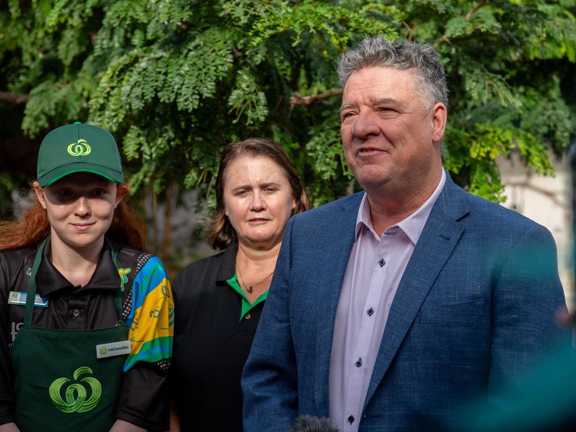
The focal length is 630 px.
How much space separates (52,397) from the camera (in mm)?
2436

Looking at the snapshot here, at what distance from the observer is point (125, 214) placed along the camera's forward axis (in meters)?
2.97

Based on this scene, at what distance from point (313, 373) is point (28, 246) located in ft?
4.63

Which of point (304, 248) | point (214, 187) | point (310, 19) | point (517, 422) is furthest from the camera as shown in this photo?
point (214, 187)

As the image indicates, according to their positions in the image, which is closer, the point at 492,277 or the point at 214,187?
the point at 492,277

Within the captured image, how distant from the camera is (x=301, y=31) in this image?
3354 millimetres

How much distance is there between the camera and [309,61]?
3844mm

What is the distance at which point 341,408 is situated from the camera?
6.70 feet

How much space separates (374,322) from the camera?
2008 millimetres

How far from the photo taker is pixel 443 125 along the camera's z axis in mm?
2143

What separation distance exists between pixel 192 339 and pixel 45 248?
77cm

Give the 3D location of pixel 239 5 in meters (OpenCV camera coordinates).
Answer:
(-0.26, -1.15, 3.46)

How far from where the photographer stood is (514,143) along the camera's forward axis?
4137 millimetres

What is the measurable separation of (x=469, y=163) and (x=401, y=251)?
2.08m

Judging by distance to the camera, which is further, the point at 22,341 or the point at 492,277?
the point at 22,341

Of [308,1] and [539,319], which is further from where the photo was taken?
[308,1]

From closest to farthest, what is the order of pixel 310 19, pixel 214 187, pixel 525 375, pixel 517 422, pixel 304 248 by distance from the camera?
pixel 517 422 → pixel 525 375 → pixel 304 248 → pixel 310 19 → pixel 214 187

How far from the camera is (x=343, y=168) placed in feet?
12.5

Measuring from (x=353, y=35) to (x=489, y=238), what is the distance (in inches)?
81.1

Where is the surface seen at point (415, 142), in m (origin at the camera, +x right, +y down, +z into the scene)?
(0.41, -0.24, 2.04)

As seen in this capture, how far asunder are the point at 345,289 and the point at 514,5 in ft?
8.09

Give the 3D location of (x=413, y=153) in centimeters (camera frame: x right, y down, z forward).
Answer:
(40, -20, 203)

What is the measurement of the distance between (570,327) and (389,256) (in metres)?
1.35
